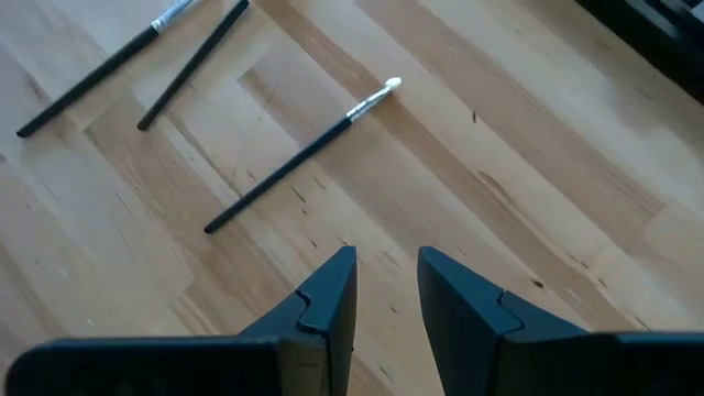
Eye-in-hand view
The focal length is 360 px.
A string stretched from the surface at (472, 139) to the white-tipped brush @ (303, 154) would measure 0.100 m.
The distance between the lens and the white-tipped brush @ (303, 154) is 0.210 m.
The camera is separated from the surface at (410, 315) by 0.196 m.
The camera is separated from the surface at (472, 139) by 0.210 m.
